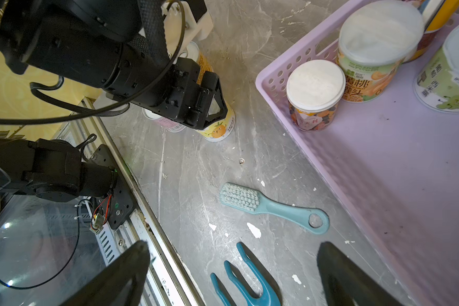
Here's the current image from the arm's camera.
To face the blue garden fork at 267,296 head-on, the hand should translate five centimetres to the right and seventeen centimetres down.
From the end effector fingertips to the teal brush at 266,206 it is nineteen centimetres.
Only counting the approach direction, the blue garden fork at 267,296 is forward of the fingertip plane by six centimetres.
